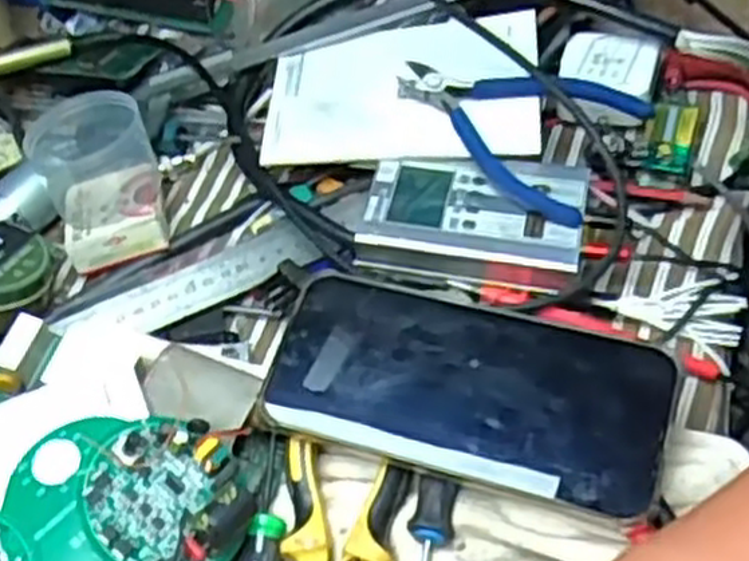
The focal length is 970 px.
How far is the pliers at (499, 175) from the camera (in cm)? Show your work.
Edge pixels: (399, 77), (652, 109)
Real span across the line of sight ≈ 12.9 cm
Span in the image = sqrt((652 - 399)^2 + (109 - 77)^2) = 255 px
Distance = focal length * real span / span in the image = 970 * 12.9 / 255 = 49.1 cm
